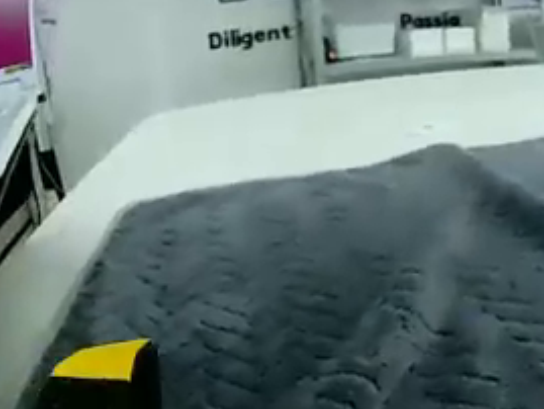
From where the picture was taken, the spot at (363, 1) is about 8.4 feet away.
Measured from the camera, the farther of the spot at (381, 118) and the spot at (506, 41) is the spot at (506, 41).
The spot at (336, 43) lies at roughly 7.6 feet from the camera.
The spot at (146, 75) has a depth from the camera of 8.1 feet.
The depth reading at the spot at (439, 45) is 7.7 feet.
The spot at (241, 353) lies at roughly 0.6 feet from the camera.
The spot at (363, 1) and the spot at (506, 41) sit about 3.3 feet from each other.
